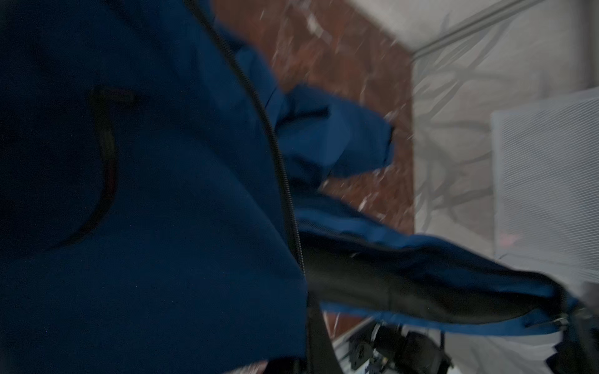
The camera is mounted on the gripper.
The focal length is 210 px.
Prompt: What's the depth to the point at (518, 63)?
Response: 55.0 cm

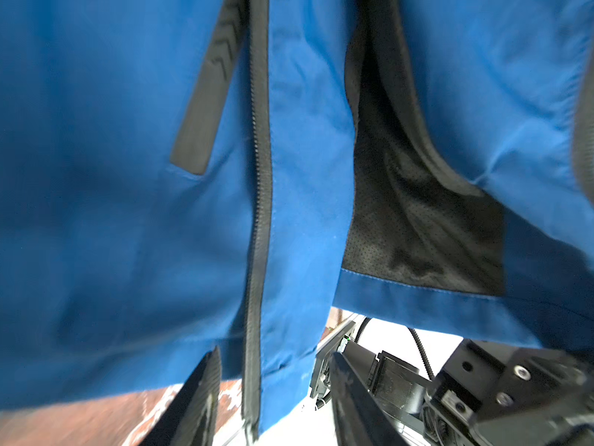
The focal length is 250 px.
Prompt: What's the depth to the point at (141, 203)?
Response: 8.2 cm

